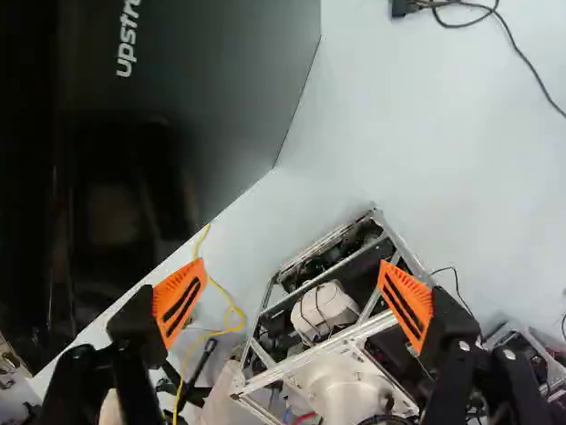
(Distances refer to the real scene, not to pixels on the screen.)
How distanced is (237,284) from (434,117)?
1100mm

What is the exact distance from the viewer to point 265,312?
718 millimetres

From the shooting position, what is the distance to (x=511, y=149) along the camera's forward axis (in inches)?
28.49

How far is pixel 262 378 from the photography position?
0.48 metres

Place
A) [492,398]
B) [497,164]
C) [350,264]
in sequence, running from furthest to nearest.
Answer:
[497,164], [350,264], [492,398]

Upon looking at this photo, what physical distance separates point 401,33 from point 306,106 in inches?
14.10

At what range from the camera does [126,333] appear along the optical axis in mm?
105

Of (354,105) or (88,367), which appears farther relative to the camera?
(354,105)

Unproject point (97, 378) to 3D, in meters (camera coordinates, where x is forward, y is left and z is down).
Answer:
(0.103, 0.089, 0.080)

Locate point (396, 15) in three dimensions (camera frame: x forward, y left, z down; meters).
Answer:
(0.650, -0.346, -0.597)

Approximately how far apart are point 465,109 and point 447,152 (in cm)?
14.4

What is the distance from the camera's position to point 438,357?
0.337 feet

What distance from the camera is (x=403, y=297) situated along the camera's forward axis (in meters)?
0.14

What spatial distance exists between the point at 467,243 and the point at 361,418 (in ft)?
2.73

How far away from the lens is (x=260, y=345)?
2.036 feet

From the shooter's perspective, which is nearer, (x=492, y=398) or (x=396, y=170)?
(x=492, y=398)

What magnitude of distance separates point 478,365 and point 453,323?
2.1cm

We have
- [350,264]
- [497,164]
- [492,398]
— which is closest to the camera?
[492,398]

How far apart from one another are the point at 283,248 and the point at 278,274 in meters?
0.12

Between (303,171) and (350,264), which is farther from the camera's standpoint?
(303,171)

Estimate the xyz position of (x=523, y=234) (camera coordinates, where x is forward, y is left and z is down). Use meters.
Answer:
(0.812, -0.964, 0.089)

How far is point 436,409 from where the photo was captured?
0.245ft

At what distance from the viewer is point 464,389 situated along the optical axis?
80 mm
